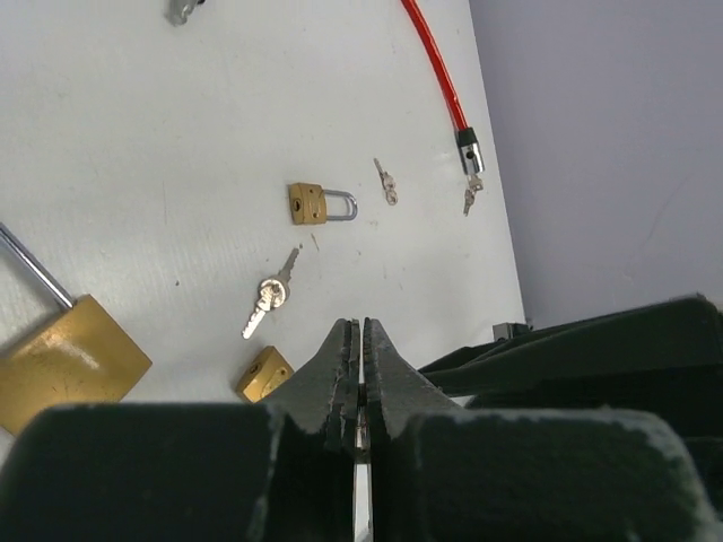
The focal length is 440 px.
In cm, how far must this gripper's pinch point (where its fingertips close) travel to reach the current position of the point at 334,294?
20.5

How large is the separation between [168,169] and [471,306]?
422 mm

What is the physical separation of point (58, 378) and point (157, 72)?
17.1 centimetres

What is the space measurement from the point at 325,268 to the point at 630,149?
1.839ft

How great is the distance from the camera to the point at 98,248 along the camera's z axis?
0.212 meters

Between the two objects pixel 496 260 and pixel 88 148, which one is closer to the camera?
pixel 88 148

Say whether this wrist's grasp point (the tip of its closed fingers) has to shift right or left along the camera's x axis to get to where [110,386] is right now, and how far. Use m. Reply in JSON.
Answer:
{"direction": "left", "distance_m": 0.112}

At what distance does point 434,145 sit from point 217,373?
389 millimetres

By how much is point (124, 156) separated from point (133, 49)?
0.203 ft

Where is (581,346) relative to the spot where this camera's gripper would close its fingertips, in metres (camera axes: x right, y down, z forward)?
(0.075, 0.006, 0.001)

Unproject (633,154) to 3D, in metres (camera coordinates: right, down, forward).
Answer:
(0.407, -0.182, 0.657)

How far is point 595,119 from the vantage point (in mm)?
672

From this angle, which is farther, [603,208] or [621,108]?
[603,208]

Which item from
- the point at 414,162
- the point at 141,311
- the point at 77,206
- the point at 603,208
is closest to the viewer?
the point at 77,206

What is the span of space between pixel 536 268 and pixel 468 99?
311 millimetres

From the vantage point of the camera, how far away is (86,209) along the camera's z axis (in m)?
0.210

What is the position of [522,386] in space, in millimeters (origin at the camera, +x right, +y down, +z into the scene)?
(56, 39, 154)

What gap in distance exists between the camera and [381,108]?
1.447ft

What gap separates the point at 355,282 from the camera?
37.6 centimetres

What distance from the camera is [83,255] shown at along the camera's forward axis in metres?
0.207

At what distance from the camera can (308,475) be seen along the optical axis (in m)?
0.050

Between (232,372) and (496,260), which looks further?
(496,260)

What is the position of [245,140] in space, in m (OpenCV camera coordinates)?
(-0.078, -0.090, 0.295)

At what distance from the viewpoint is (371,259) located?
399 mm

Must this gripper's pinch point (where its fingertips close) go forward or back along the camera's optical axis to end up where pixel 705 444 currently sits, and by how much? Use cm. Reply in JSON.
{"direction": "back", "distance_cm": 2.0}

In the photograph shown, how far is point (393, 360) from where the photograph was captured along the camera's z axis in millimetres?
104

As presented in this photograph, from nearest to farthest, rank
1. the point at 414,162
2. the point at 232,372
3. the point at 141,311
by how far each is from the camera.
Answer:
the point at 141,311 < the point at 232,372 < the point at 414,162
